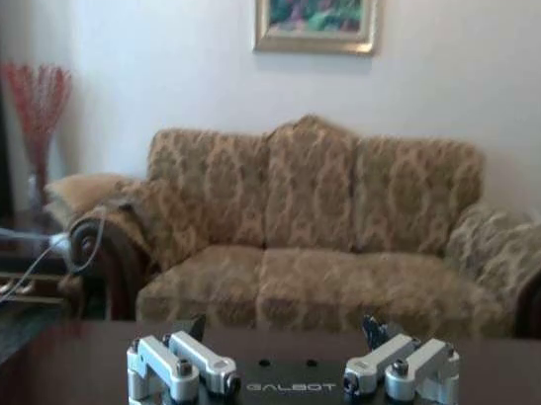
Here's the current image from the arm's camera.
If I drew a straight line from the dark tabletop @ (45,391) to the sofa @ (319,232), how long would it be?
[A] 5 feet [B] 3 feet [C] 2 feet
[A]
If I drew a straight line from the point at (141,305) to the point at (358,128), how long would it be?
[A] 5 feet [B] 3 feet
[A]
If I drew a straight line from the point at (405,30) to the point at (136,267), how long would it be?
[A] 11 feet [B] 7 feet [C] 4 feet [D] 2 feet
[B]
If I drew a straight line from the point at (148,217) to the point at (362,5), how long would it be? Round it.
6 feet
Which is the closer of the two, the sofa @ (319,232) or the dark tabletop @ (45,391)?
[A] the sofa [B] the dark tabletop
[B]
